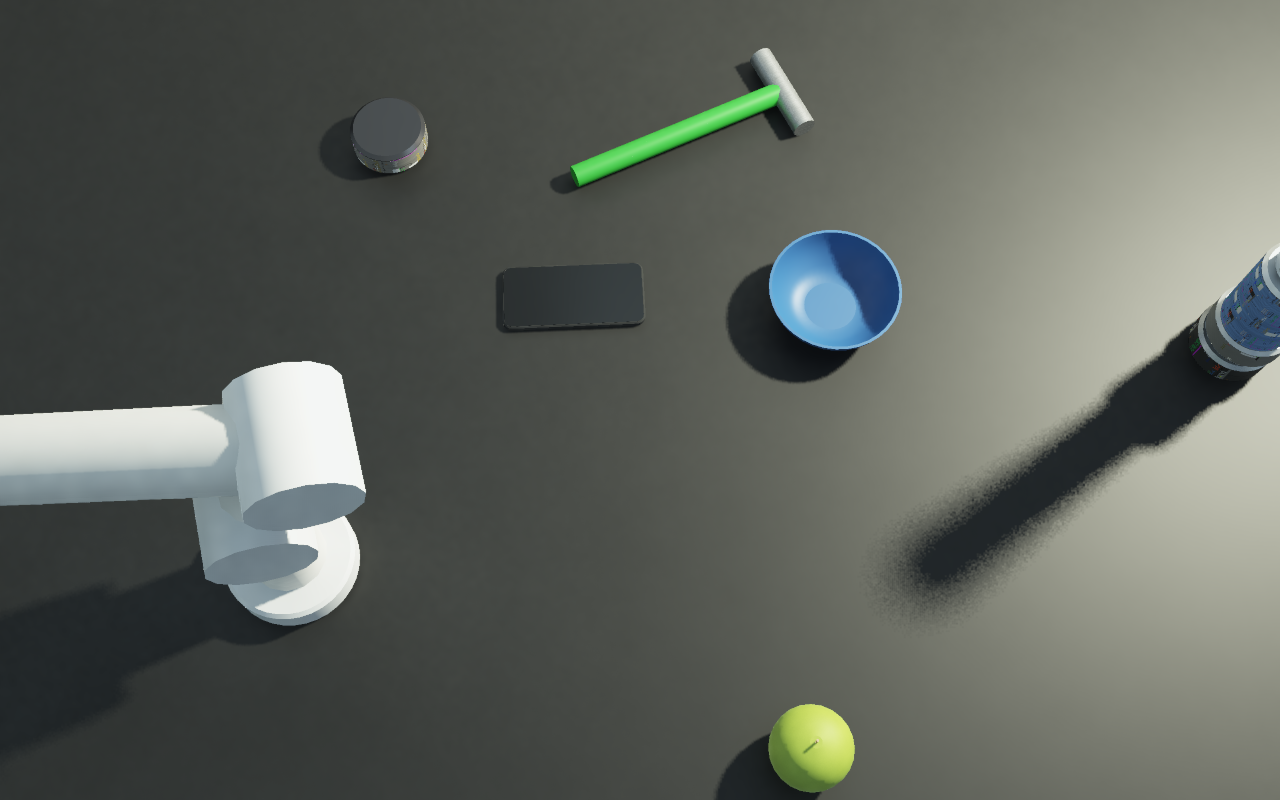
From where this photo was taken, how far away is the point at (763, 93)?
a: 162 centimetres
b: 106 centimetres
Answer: a
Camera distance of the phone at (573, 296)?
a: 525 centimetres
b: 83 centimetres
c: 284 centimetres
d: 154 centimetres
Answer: d
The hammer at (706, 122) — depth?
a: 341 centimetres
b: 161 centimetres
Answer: b
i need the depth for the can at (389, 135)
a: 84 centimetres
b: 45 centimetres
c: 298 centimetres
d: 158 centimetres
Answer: d
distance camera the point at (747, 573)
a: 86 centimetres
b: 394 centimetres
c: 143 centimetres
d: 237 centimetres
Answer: c
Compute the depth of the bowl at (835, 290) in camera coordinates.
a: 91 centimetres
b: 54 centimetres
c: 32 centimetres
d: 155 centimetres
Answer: d
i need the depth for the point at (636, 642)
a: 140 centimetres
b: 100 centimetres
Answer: a
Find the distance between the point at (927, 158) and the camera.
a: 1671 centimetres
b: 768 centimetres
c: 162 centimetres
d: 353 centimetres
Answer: c
